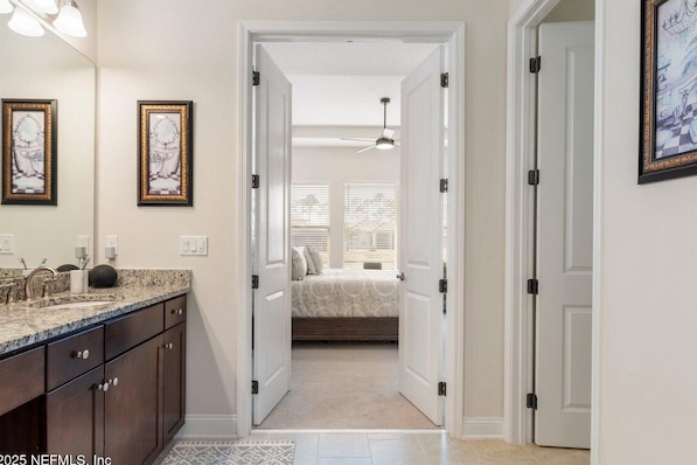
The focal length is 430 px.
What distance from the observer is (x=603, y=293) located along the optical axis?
5.26 feet

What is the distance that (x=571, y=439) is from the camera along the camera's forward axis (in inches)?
96.4

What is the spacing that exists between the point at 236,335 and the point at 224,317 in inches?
5.2

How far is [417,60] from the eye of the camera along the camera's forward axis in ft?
13.1

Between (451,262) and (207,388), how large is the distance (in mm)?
1649

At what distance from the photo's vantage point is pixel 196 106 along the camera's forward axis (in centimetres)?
260

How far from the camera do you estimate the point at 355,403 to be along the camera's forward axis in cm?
312

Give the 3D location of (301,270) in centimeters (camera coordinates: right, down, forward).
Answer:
(-54, 44, 496)

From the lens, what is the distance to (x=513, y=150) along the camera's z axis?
2500 mm

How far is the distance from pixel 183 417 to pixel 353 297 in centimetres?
241

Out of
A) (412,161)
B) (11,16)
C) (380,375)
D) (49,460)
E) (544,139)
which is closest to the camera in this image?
(49,460)

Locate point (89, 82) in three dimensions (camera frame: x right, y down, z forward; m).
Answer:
(-1.51, -0.87, 2.54)

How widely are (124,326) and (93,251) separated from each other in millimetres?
971

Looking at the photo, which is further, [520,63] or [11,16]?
[520,63]

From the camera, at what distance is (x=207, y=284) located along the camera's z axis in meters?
2.60

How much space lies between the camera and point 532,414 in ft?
8.18

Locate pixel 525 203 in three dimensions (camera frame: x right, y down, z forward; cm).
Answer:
(103, -17, 247)

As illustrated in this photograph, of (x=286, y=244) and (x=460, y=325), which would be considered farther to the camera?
(x=286, y=244)

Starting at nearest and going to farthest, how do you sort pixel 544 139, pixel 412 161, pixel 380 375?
1. pixel 544 139
2. pixel 412 161
3. pixel 380 375

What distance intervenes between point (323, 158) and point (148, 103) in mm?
5315

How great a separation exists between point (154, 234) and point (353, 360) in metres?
2.36

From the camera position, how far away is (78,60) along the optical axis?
2453 millimetres
